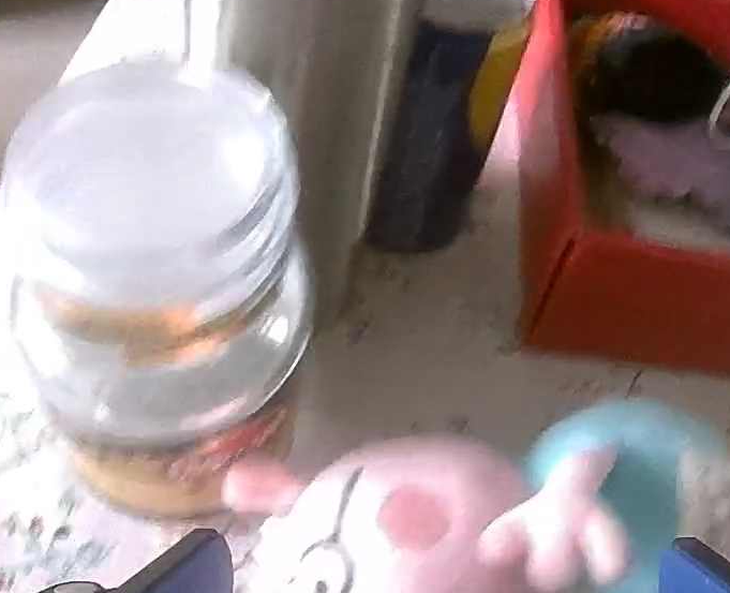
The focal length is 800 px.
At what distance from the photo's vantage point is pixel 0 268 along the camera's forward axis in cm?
29.8

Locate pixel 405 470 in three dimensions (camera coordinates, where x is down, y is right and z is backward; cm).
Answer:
(4.3, 1.0, -19.6)

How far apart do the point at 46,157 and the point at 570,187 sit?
0.168m

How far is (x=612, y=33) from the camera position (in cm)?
32.0

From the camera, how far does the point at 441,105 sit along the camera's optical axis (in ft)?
0.826

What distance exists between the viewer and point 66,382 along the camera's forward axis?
0.177 metres

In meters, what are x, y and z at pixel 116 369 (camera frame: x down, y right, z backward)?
(0.015, -0.055, -0.169)

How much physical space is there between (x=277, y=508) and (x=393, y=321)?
0.113 m

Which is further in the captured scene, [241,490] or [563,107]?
[563,107]

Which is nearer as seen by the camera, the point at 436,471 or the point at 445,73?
the point at 436,471

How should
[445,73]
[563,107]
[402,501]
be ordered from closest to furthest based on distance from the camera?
1. [402,501]
2. [445,73]
3. [563,107]

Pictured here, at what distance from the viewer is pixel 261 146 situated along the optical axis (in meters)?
0.167

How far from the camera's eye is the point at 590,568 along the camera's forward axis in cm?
16.4

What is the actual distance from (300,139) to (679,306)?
14.5 cm

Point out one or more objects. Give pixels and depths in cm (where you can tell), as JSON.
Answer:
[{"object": "glass jar", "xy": [159, 285]}, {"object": "drink can", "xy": [443, 103], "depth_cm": 25.1}]

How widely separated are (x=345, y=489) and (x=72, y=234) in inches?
3.66

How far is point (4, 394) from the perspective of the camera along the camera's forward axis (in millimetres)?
265

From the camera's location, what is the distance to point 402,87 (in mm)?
230
